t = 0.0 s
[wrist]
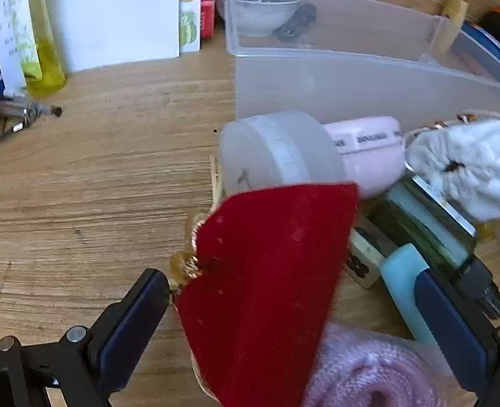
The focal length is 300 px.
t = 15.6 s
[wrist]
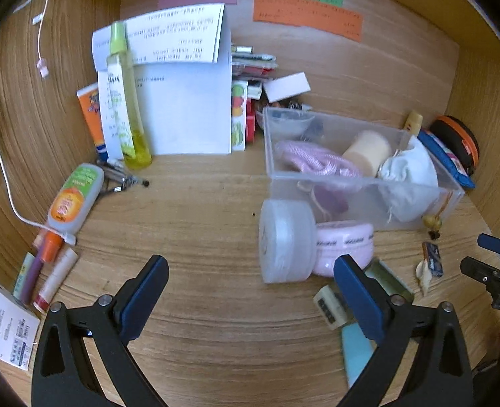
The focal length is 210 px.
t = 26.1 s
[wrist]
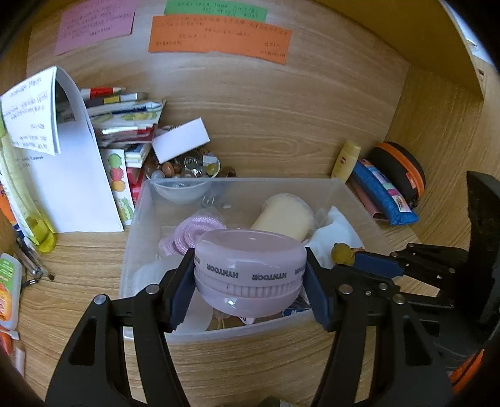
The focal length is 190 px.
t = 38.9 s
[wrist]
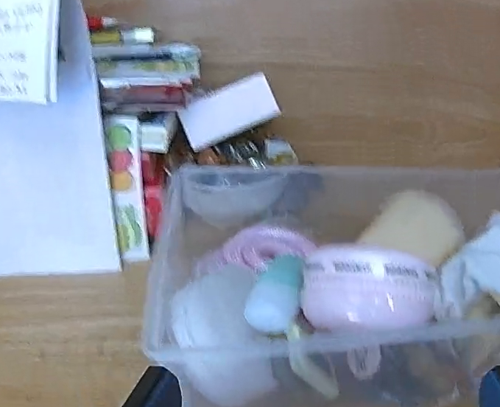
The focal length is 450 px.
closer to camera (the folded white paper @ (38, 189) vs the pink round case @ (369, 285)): the pink round case
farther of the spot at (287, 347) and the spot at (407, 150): the spot at (407, 150)
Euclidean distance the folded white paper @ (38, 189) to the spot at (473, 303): 288 mm
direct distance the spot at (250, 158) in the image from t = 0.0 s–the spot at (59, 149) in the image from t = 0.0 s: 164 mm
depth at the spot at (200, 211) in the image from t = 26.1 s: 219 mm
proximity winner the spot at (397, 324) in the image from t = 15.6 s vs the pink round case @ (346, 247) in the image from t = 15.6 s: the spot at (397, 324) in the image from t = 15.6 s
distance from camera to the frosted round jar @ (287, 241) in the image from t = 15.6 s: 125 mm
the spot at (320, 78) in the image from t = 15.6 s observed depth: 328 mm
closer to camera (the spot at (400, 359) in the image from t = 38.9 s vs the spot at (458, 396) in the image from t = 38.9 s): the spot at (400, 359) in the image from t = 38.9 s
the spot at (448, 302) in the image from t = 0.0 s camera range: 73 mm
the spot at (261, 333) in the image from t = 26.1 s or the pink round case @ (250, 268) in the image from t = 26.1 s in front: the pink round case @ (250, 268) in the image from t = 26.1 s
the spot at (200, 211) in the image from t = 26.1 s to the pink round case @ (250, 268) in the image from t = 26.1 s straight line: 155 mm
